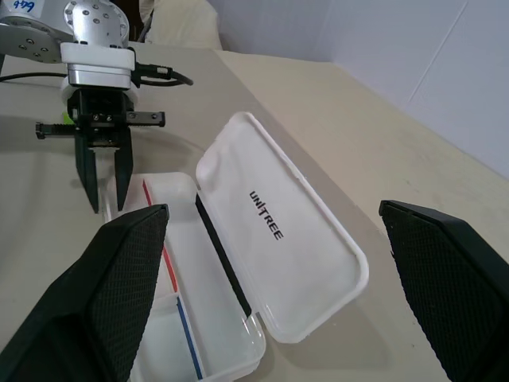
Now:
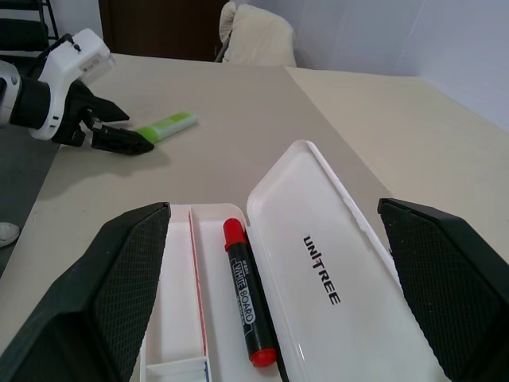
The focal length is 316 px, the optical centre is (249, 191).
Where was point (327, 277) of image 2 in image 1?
[271, 220]
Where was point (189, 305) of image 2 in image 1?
hidden
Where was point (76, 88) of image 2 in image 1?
moved
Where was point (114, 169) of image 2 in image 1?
[57, 146]
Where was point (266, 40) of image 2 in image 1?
[191, 22]
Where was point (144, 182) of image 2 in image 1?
hidden
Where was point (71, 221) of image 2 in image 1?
[22, 196]
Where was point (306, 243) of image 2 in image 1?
[252, 196]
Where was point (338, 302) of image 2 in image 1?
[281, 237]
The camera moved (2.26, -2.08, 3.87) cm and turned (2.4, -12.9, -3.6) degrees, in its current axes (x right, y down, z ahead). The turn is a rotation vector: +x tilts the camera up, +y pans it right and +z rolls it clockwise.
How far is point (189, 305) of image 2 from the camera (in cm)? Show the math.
Same point in image 1: hidden, so can't triangulate
Depth: about 23.8 cm
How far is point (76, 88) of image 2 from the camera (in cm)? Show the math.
Same point in image 1: it moved, so can't triangulate
Depth: about 31.9 cm
